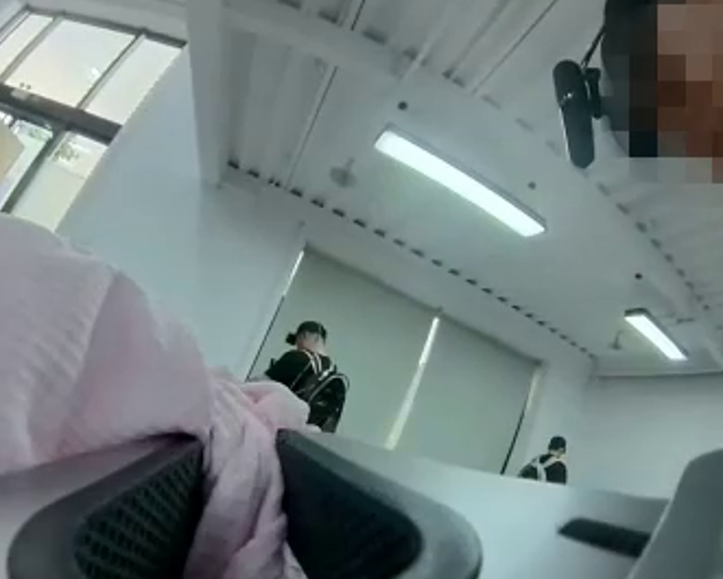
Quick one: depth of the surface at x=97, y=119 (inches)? 111.5 in
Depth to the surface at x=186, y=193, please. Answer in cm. 296.7 cm
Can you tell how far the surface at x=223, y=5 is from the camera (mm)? 1300 mm
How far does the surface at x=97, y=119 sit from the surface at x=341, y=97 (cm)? 320.1 cm
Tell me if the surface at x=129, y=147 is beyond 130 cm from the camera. Yes
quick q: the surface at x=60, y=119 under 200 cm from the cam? No
